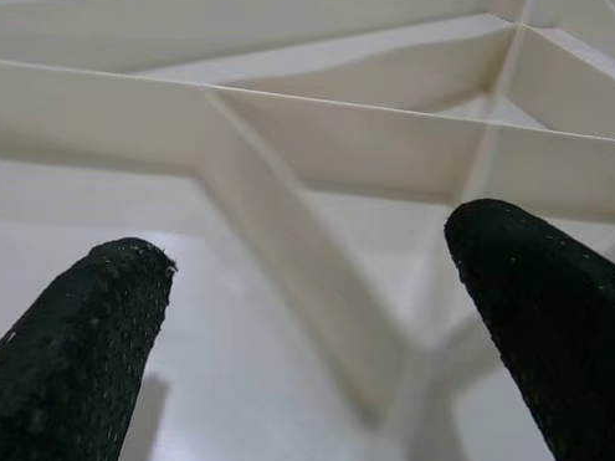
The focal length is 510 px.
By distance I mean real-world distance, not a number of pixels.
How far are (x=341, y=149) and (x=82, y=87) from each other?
0.087 m

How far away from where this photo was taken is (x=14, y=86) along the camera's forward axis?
157 millimetres

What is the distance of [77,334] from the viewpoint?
0.215 ft

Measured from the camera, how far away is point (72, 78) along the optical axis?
15.6 centimetres

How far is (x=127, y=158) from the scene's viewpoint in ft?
0.563

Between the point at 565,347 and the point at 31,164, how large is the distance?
0.163m

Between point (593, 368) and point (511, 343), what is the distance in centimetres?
1.7

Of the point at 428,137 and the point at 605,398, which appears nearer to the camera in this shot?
the point at 605,398

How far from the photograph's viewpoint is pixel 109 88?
157 mm

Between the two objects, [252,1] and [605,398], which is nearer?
[605,398]

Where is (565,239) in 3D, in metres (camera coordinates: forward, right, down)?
(0.079, 0.039, 0.001)

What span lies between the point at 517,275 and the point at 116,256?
0.065m

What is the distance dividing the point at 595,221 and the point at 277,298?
0.122 meters

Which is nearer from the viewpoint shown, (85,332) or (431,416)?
(85,332)

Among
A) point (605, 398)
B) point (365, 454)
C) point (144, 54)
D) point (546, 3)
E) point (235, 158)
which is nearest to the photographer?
point (605, 398)

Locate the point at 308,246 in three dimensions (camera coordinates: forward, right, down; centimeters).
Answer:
(14.2, 0.0, 0.4)

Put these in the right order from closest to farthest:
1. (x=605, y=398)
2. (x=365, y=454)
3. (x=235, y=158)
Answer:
1. (x=605, y=398)
2. (x=365, y=454)
3. (x=235, y=158)

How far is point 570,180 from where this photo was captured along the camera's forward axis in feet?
0.600

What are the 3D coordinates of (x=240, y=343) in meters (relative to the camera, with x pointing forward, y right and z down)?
(0.140, -0.018, 0.031)

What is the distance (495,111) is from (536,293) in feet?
0.669

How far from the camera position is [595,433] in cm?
6.6

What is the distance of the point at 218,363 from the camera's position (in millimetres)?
134

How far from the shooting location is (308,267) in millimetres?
143
